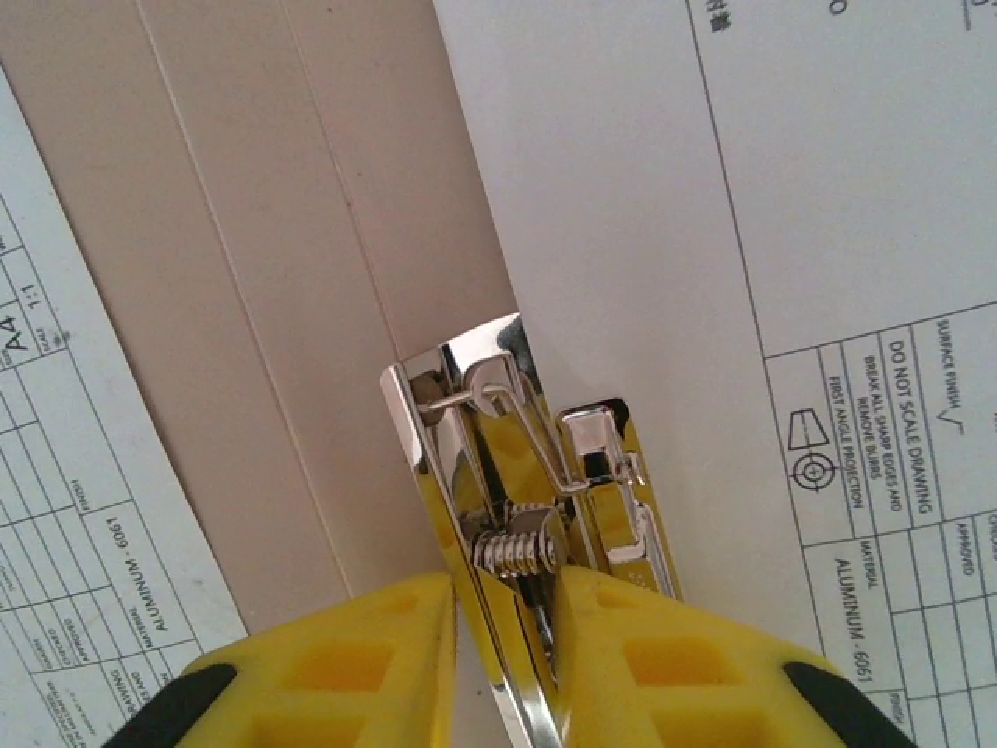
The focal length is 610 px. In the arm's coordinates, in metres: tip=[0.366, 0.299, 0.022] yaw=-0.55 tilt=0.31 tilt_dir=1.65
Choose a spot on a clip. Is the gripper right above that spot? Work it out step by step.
Clip: pixel (531, 491)
Spot straight below the gripper: (507, 598)
Error right in the image ≈ 0.004 m
Error up in the image ≈ 0.017 m
Image right, in the arm's axes = (cos(yaw), sin(yaw)) = (cos(-0.55), sin(-0.55)) = (0.853, -0.523)
Image up, in the arm's axes = (-sin(yaw), cos(yaw)) = (0.523, 0.853)
Move = error right × image right + error up × image up = 0.004 × (0.853, -0.523) + 0.017 × (0.523, 0.853) = (0.012, 0.012) m
Goal = tip + move = (0.366, 0.299) + (0.012, 0.012) = (0.378, 0.311) m
Distance to move = √(0.012² + 0.012²) = 0.017 m
Lined up (within 0.02 m)? 0.017 < 0.02, so yes
